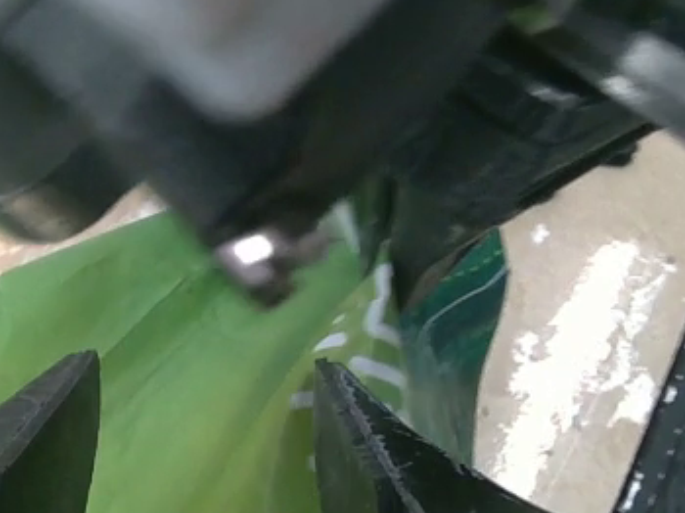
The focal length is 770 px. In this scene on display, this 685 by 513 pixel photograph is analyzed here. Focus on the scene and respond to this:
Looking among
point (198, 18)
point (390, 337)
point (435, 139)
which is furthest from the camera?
point (390, 337)

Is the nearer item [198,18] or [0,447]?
[198,18]

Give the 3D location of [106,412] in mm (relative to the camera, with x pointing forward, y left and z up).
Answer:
(185, 59, -39)

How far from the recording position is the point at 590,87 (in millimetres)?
78

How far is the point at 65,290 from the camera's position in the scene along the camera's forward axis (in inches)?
7.74

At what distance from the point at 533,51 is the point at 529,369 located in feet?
0.925

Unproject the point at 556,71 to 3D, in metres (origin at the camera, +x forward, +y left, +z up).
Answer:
(0.077, -0.021, 0.018)

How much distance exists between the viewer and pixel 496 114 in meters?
0.079

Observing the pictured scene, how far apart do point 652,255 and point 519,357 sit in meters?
0.076

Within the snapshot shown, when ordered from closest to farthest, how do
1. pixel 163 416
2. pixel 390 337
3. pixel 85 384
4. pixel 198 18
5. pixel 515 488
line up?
1. pixel 198 18
2. pixel 85 384
3. pixel 390 337
4. pixel 163 416
5. pixel 515 488

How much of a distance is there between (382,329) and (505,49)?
0.091 meters

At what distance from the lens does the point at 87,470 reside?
131mm

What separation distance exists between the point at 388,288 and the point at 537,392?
19.9cm

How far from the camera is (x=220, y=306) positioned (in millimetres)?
209

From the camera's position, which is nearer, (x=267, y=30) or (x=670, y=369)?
(x=267, y=30)

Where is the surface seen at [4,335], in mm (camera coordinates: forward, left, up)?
(184, 85, -20)

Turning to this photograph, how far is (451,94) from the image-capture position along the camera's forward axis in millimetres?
80

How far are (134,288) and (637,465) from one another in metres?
0.232

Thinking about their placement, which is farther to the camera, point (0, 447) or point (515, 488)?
point (515, 488)

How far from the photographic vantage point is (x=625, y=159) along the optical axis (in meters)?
0.367

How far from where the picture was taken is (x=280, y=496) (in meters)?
0.154

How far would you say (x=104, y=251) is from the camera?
20.7 centimetres

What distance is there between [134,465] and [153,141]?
152mm
